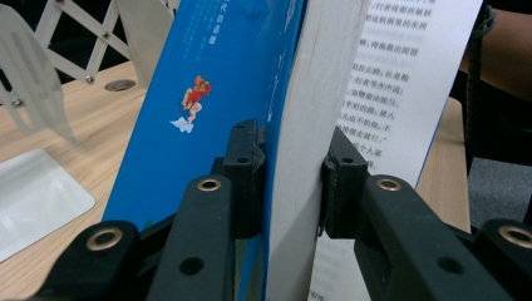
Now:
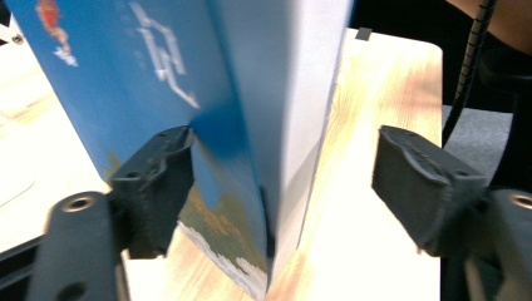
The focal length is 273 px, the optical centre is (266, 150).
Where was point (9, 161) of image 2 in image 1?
[74, 182]
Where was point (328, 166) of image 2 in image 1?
hidden
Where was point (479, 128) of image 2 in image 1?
[500, 179]
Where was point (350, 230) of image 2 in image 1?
hidden
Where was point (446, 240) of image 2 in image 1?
on the gripper
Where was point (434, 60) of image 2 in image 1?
[455, 112]
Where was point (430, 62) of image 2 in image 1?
[451, 113]
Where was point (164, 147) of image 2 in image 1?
on the gripper
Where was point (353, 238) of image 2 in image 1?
hidden
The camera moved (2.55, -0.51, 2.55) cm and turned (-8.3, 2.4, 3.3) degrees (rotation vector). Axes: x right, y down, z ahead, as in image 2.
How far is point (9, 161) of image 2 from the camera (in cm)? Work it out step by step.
Same point in image 1: (74, 182)
Lens distortion: small
Corrected for the turn = (74, 182) rotated by (8.3, -2.4, -3.3) degrees = (59, 154)
Parallax in x = 59 - 9 = 50 px
Pixels from centre = 59 - 266 = -207 px
Depth = (focal length · move right - pixels from centre · move ahead) / parallax = (273 · 2.55 - (-207) · 2.55) / 50 = (696.15 - (-527.85)) / 50 = 1224 / 50 = 24.5 cm
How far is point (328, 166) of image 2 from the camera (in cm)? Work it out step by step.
Same point in image 1: hidden, so can't triangulate
Estimated depth ≈ 24.1 cm
